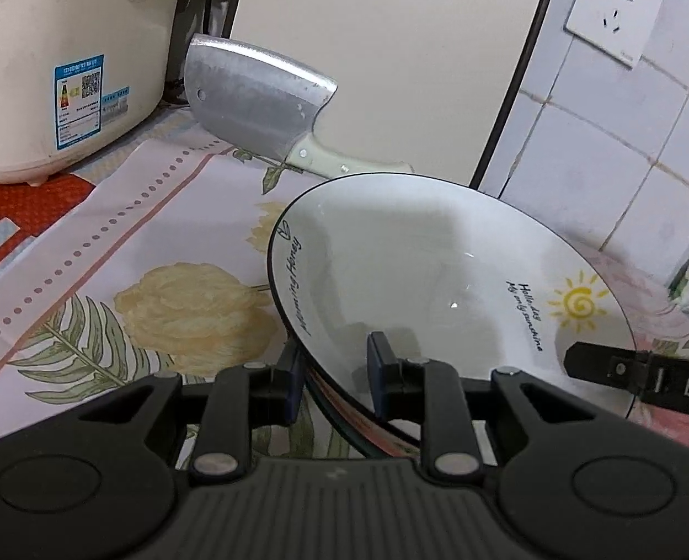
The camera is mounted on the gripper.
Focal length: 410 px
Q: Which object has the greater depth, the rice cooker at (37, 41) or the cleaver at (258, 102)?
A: cleaver
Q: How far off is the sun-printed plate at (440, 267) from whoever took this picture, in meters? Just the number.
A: 0.235
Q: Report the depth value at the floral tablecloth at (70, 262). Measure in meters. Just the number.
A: 0.225
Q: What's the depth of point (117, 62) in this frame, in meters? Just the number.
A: 0.259
